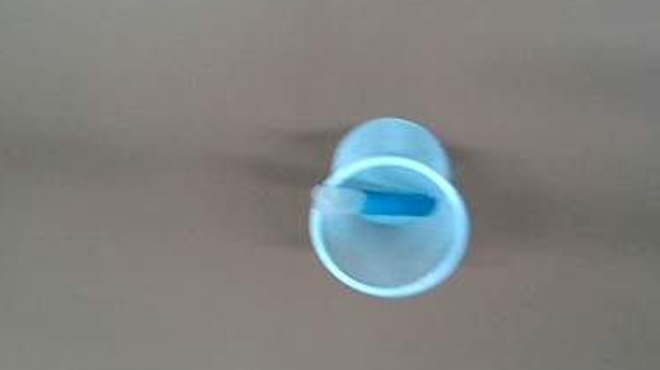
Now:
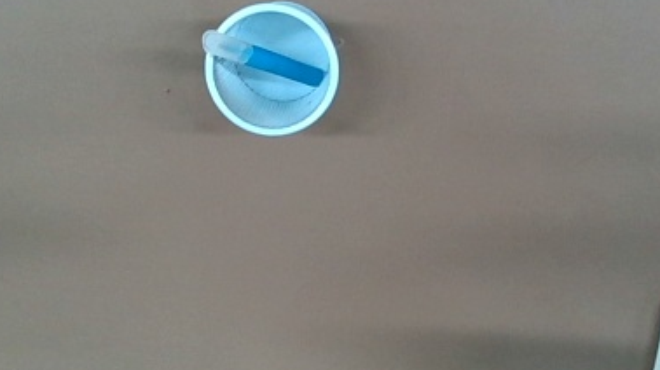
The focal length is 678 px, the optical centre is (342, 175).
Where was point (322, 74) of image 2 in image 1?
[433, 204]
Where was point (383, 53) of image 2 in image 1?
[503, 184]
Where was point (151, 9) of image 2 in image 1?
[248, 116]
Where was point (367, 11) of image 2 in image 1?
[491, 138]
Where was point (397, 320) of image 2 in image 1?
out of view
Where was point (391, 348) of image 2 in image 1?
out of view
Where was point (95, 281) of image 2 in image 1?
out of view
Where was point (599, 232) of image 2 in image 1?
out of view
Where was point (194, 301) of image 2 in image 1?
out of view
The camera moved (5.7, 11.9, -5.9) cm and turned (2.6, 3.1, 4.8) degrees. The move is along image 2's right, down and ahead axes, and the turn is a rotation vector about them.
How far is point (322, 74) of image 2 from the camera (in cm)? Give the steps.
In image 1: (433, 204)
Lens distortion: small
Corrected for the turn = (433, 204) rotated by (-2.6, -3.1, -4.8) degrees = (400, 228)
Parallax in y = 228 - 74 = 154 px
Pixels from centre = 228 - 175 = 53 px
Depth = (focal length × move down - pixels from centre × move ahead) / parallax = (678 × 11.9 - 53 × (-5.9)) / 154 = (8068.2 - (-312.7)) / 154 = 8380.9 / 154 = 54.4 cm
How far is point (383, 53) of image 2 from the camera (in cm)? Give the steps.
In image 1: (503, 184)
Lens distortion: small
Corrected for the turn = (503, 184) rotated by (-2.6, -3.1, -4.8) degrees = (466, 203)
Parallax in y = 203 - 53 = 150 px
Pixels from centre = 203 - 175 = 28 px
Depth = (focal length × move down - pixels from centre × move ahead) / parallax = (678 × 11.9 - 28 × (-5.9)) / 150 = (8068.2 - (-165.2)) / 150 = 8233.4 / 150 = 54.9 cm
